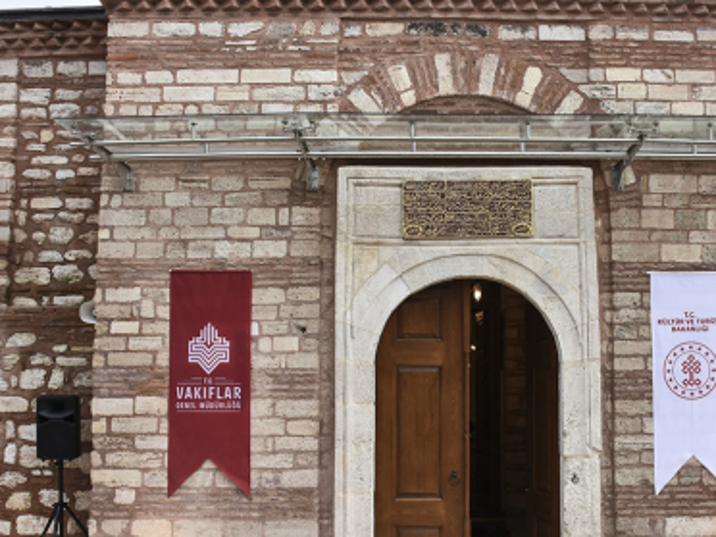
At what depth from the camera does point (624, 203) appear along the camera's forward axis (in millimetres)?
5864

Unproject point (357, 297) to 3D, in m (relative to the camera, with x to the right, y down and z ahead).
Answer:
(0.00, 0.20, 5.84)

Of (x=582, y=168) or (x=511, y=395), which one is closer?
(x=582, y=168)

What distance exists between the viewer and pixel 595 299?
18.9 feet

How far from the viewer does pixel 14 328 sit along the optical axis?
22.7 ft

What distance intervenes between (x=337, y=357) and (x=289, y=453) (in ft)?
2.48

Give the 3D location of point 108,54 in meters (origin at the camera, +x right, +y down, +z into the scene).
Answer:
(-1.84, -1.59, 6.26)

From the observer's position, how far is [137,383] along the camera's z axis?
19.8 feet

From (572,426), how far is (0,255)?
4.77 metres

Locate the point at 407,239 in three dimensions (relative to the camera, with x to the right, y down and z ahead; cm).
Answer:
(36, -21, 586)

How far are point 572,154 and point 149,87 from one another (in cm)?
315

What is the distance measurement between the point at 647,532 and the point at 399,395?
201cm

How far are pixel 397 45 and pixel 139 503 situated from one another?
380cm

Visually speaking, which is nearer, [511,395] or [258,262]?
[258,262]

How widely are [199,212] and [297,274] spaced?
0.86 meters

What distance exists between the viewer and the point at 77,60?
23.3ft

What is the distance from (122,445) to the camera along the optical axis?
19.7ft

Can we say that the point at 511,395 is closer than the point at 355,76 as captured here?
No

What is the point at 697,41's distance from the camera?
597 centimetres

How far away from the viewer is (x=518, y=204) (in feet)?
19.1

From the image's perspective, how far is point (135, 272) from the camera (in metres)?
6.10
